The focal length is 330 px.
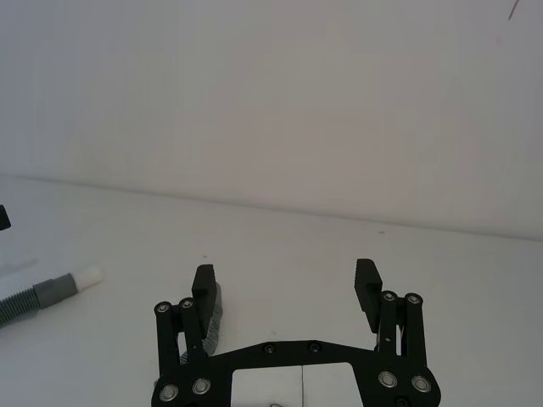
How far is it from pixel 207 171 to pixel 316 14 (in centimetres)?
31.4

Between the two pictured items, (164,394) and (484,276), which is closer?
(164,394)

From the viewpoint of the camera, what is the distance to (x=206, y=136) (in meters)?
0.580

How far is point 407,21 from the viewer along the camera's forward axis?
1.454 ft

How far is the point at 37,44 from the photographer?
546 mm

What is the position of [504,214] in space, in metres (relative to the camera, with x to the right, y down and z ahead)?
(0.384, 0.019, 0.549)

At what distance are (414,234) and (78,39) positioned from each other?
0.617m

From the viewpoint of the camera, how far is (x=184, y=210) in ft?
1.794

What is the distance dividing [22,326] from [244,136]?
0.391 metres

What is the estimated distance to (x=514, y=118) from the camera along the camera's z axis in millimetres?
477

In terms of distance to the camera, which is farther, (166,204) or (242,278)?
(166,204)

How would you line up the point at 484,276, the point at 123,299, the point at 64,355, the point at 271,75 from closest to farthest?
the point at 64,355, the point at 123,299, the point at 484,276, the point at 271,75

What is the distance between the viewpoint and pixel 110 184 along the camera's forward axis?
665 millimetres

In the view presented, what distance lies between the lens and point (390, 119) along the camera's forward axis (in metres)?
0.506

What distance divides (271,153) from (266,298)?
0.268m

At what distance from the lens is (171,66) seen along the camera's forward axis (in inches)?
20.83

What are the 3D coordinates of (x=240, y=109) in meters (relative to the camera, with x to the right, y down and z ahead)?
(-0.053, -0.153, 0.543)

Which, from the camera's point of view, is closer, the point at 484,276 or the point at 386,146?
the point at 484,276

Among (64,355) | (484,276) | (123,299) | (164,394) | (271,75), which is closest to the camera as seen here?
(164,394)

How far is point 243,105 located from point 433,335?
0.416 meters

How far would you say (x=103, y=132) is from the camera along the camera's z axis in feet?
2.007

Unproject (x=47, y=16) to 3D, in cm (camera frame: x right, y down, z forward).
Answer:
(-35.7, -29.6, 52.2)

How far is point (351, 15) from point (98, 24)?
1.263 feet
